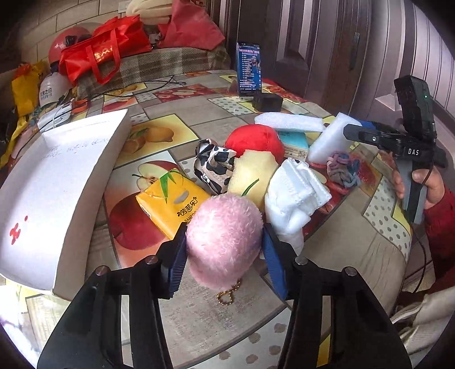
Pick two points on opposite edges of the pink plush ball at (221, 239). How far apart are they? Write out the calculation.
Real size ≈ 4.7 cm
Opposite edges: (191, 219), (253, 261)
Size in pixels = √((253 − 191)² + (261 − 219)²) = 75 px
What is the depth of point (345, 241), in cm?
15.7
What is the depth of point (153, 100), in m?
0.396
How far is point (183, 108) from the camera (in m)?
0.360
